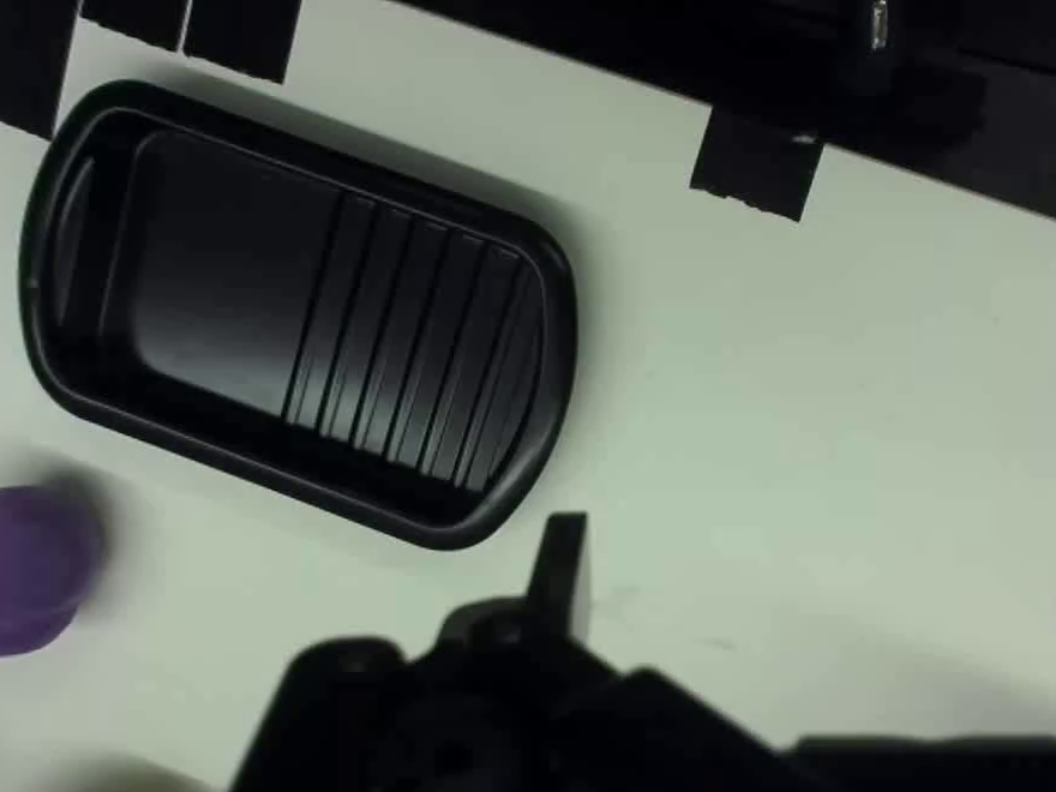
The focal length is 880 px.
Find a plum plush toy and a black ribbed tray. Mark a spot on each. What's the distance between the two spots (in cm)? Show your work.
Plum plush toy: pixel (7, 562), depth ≈ 40.6 cm
Black ribbed tray: pixel (295, 316), depth ≈ 41.3 cm
Difference across the image ≈ 17.3 cm
Depth difference = 41.3 − 40.6 = 0.7 cm
Distance = √(difference across the image² + depth difference²) = √(17.3² + 0.7²) = 17.3 cm
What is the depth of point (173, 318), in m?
0.42
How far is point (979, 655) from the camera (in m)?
0.41
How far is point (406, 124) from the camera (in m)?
0.39
